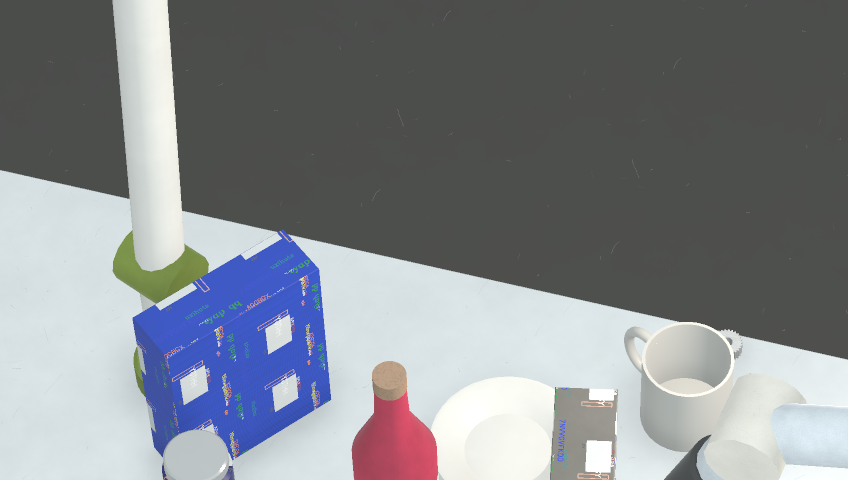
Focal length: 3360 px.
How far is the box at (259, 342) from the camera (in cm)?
319.4
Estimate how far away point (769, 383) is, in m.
2.518
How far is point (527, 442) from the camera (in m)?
3.211
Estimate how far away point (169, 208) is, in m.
3.044
